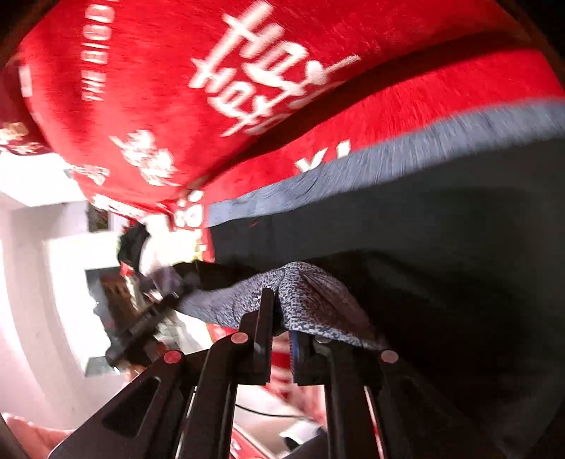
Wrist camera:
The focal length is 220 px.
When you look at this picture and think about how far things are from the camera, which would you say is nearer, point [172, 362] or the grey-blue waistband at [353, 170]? Point [172, 362]
